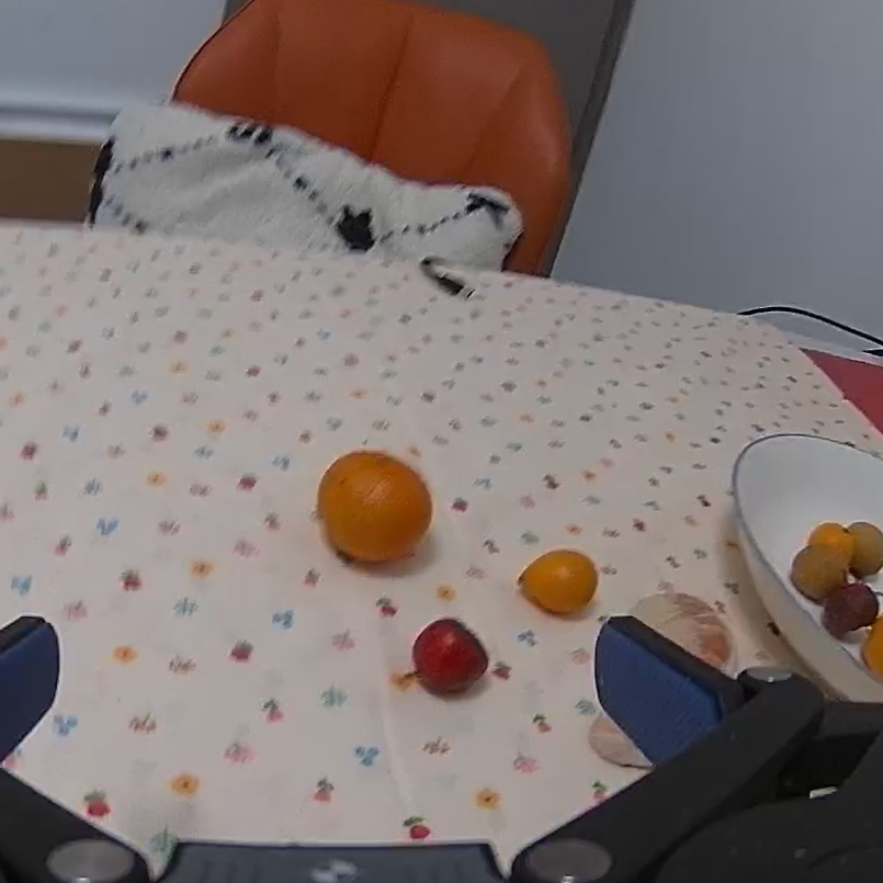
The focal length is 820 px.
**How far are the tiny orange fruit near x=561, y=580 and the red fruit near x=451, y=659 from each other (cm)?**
Around 6.6 cm.

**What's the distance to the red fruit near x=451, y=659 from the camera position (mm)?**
About 246 mm from the camera.

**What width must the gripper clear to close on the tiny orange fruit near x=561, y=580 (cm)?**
2.6 cm

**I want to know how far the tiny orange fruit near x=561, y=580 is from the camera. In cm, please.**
28.9 cm from the camera.

